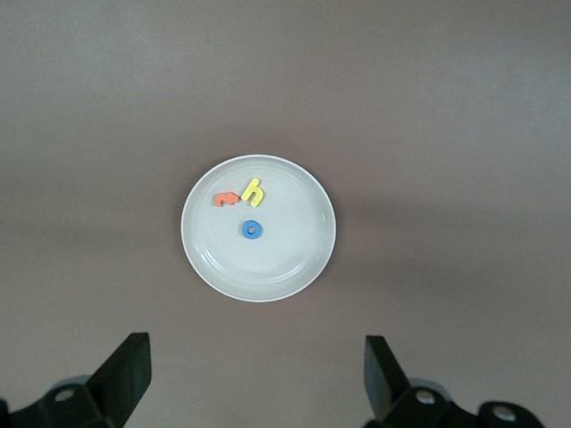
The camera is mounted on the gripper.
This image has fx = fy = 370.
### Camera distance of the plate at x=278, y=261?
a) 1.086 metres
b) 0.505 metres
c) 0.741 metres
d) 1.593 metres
b

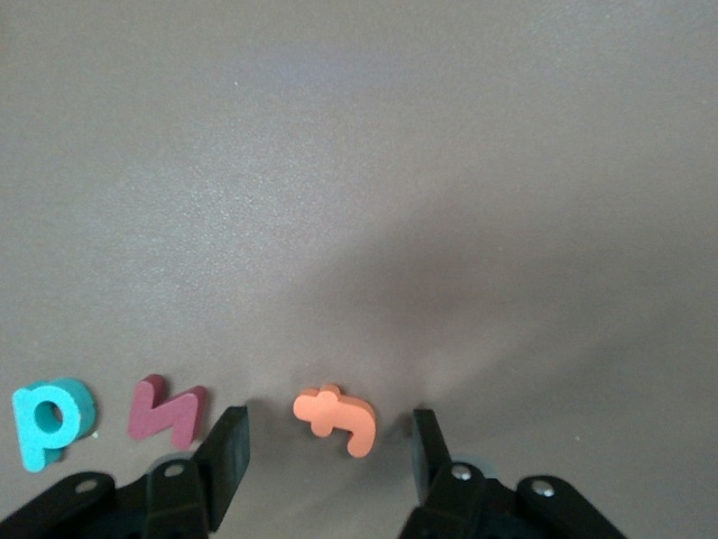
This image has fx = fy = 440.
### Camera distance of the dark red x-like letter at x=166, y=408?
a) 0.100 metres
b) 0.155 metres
b

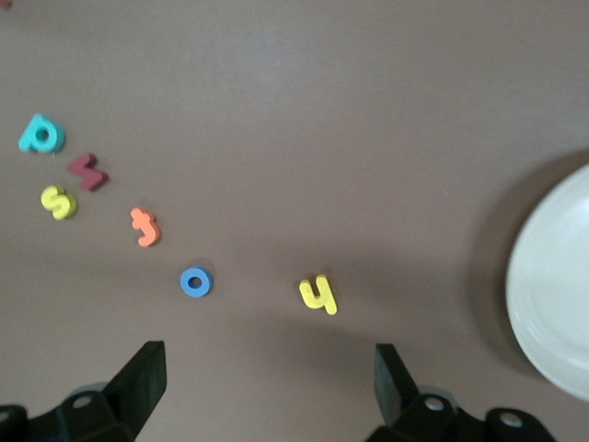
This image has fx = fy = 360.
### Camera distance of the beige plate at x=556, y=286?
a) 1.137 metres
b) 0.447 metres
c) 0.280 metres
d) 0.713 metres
c

